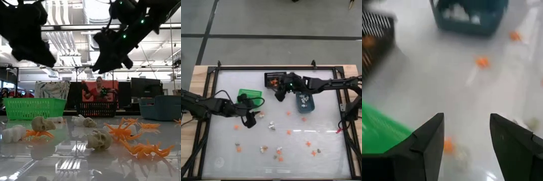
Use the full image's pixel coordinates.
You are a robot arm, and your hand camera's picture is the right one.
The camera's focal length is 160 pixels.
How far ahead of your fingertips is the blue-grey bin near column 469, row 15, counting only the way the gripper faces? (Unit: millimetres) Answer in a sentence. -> To be level with the blue-grey bin near column 469, row 15, the gripper must still advance 321 millimetres.
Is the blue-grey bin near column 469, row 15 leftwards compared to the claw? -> no
